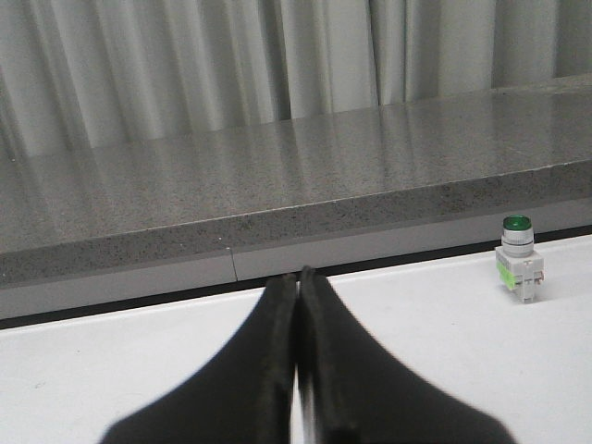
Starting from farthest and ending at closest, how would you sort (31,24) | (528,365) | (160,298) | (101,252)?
(31,24) → (160,298) → (101,252) → (528,365)

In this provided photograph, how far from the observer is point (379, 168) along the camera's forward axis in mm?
604

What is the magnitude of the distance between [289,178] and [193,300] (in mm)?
202

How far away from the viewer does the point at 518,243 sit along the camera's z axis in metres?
0.423

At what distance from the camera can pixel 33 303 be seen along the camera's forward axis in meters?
0.537

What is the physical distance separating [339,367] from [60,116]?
121.3 centimetres

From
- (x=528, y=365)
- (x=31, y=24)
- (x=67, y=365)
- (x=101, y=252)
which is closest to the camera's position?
(x=528, y=365)

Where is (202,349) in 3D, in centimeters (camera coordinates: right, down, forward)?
(-9.3, 14.5, 44.7)

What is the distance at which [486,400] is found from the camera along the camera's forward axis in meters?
0.340

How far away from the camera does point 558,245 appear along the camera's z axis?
1.766 ft

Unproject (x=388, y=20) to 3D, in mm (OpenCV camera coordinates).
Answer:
(210, -411, 1038)

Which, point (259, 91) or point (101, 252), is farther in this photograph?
point (259, 91)

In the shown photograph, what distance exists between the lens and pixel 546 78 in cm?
114.3

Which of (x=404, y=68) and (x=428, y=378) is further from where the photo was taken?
(x=404, y=68)

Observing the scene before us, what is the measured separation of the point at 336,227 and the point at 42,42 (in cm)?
90.7

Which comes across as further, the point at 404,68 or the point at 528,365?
the point at 404,68

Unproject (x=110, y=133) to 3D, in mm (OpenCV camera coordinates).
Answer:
(-456, -166, 1118)

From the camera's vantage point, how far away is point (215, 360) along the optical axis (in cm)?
7.9

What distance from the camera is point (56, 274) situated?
51.9cm

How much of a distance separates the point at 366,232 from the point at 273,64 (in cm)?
66.4

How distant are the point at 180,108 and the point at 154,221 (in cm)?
65.3

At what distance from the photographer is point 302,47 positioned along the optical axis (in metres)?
1.064

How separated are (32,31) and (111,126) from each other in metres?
0.262
